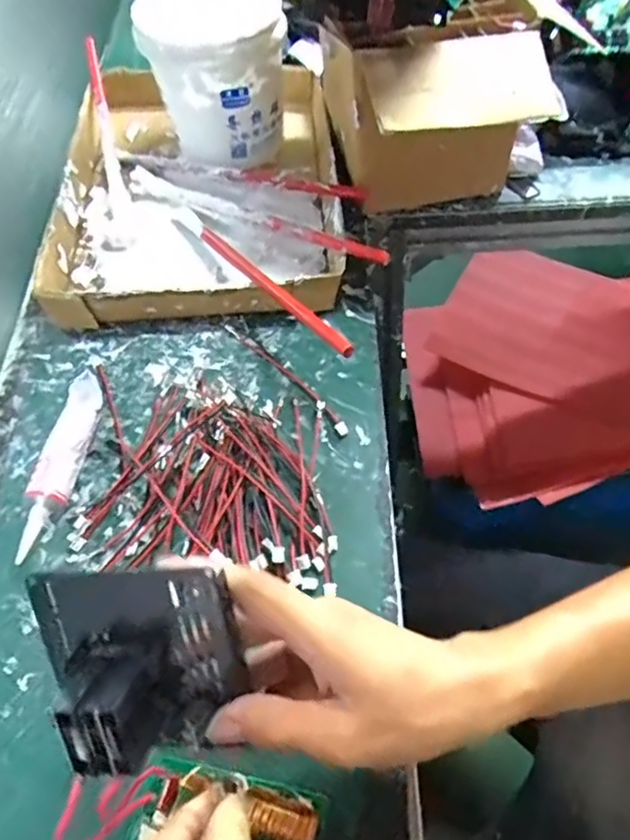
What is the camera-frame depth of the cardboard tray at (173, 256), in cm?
52.2
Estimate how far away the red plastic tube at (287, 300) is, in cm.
43.3
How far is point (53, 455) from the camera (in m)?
0.375
